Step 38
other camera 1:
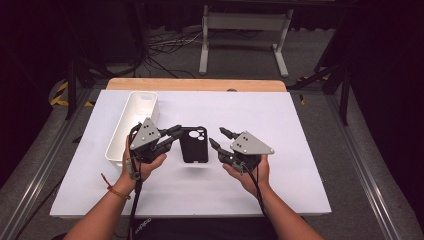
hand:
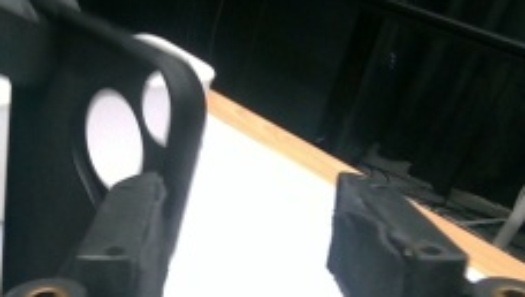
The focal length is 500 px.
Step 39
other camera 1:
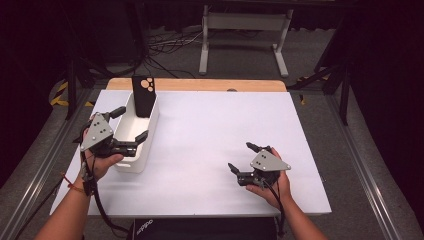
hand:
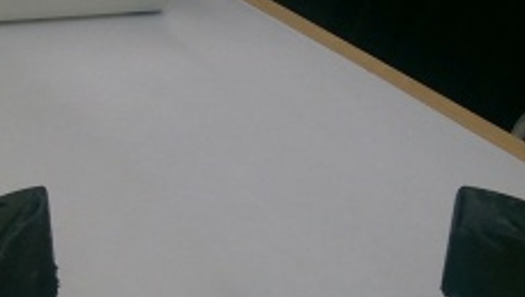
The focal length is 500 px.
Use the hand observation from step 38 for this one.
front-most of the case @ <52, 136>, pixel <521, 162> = The case @ <52, 136>.
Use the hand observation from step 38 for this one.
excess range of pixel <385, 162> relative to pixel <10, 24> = 2.17 meters.
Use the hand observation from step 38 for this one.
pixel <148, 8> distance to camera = 1.53 meters.
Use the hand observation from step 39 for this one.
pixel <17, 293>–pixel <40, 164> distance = 0.17 meters.
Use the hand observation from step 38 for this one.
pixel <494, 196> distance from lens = 2.11 meters.
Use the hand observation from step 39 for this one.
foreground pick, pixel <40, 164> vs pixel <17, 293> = Pixel <17, 293>.
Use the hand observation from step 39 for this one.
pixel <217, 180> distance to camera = 0.27 meters.
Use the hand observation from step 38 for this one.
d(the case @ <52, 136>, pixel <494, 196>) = 2.21 meters.
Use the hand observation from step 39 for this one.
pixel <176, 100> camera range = 0.32 meters.
